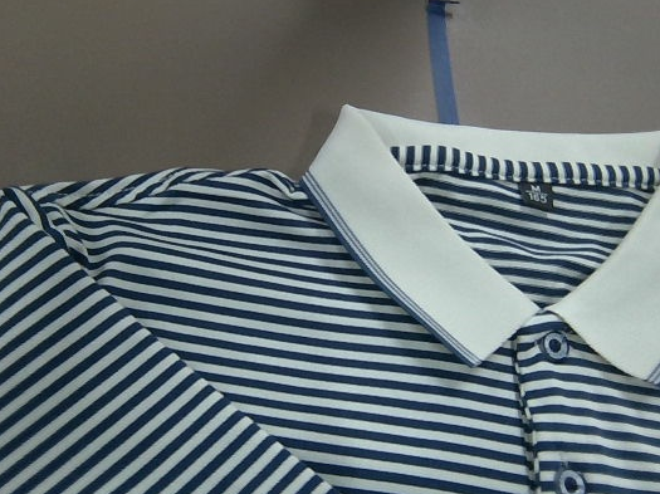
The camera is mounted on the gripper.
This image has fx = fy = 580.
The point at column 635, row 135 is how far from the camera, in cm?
Depth: 27.5 cm.
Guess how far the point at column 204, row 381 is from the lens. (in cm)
I'd estimate 19.2 cm.
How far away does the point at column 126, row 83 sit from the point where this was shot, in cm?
It's 25.9 cm away.
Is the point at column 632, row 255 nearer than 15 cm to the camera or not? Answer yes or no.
No.
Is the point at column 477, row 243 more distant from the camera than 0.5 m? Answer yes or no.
No.
